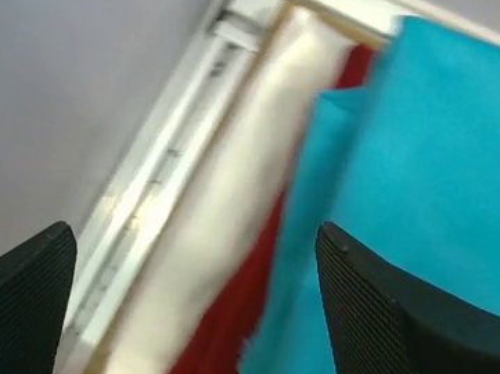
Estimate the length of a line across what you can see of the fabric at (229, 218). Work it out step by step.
Physical span ~ 4.2 cm
Edge pixels: (183, 197), (258, 232)
Span in pixels = sqrt((258 - 183)**2 + (232 - 197)**2) = 83 px
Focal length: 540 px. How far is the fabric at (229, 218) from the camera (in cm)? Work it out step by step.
Distance = focal length * physical span / span in pixels = 540 * 4.2 / 83 = 27.3 cm
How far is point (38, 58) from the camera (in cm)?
21.7
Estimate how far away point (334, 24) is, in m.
0.278
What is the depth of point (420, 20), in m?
0.240
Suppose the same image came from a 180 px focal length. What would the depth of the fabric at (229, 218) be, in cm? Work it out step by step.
Distance = focal length * physical span / span in pixels = 180 * 4.2 / 83 = 9.1 cm
